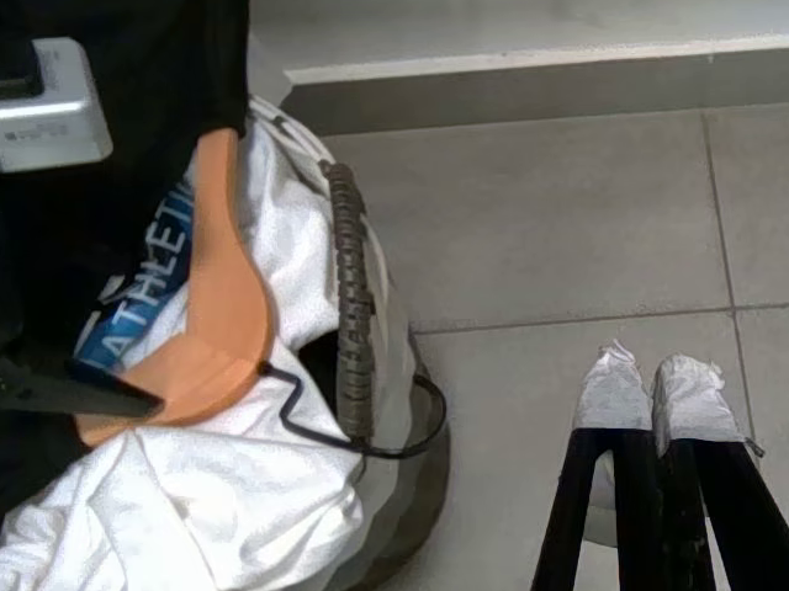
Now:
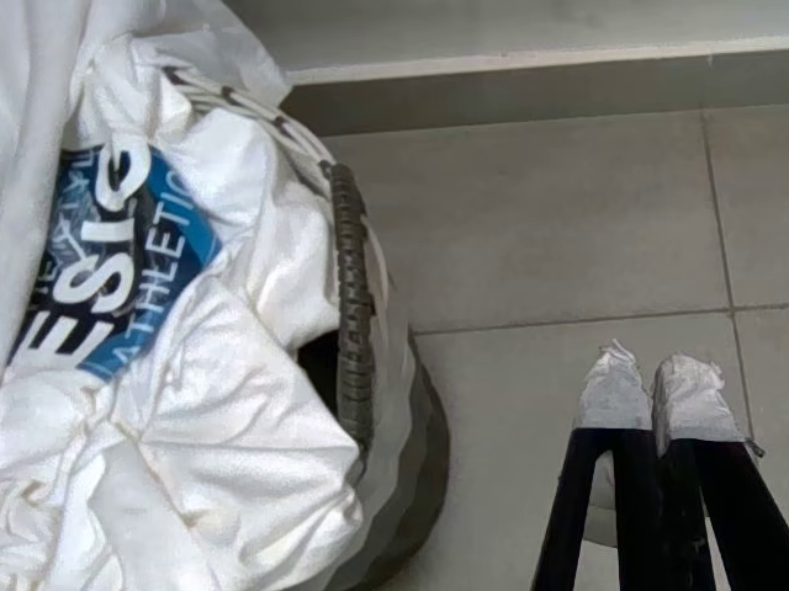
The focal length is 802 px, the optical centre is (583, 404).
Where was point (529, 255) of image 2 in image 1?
[530, 254]
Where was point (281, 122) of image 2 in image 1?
[281, 121]
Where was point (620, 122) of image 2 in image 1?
[621, 121]
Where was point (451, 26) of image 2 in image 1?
[452, 25]
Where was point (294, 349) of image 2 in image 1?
[295, 349]
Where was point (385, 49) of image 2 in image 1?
[386, 49]
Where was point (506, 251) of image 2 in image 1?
[507, 251]
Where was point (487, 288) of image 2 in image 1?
[488, 287]
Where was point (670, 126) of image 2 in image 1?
[671, 125]
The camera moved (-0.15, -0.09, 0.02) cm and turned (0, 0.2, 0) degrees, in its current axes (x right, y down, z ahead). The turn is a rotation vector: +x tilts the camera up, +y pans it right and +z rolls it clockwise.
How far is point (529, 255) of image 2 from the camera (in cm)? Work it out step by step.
Same point in image 1: (530, 254)
Lens distortion: small
Without the rotation = (530, 254) rotated by (0, -0.2, 0) degrees = (527, 254)
Disparity in x = 527 − 529 = -2 px, too small to triangulate
Estimated depth ≈ 79.2 cm
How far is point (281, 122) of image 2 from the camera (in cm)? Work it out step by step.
Same point in image 1: (281, 121)
Lens distortion: small
Without the rotation = (281, 121) rotated by (0, -0.2, 0) degrees = (278, 121)
Disparity in x = 278 − 281 = -3 px, too small to triangulate
Estimated depth ≈ 42.5 cm
